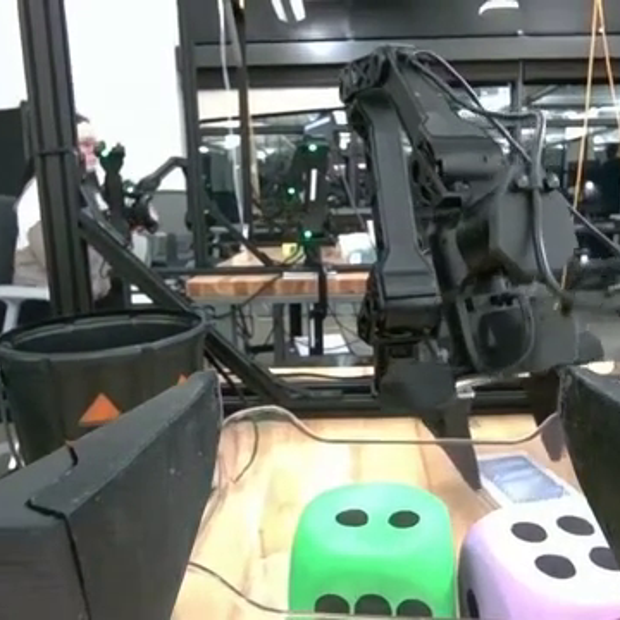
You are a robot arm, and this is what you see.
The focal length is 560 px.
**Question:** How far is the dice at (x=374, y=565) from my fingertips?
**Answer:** 0.185 meters

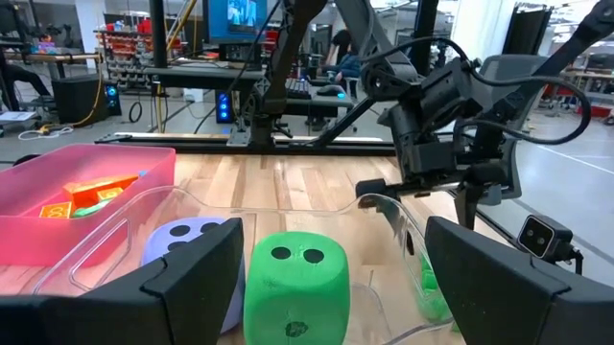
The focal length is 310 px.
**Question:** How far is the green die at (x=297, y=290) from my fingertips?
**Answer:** 0.129 meters

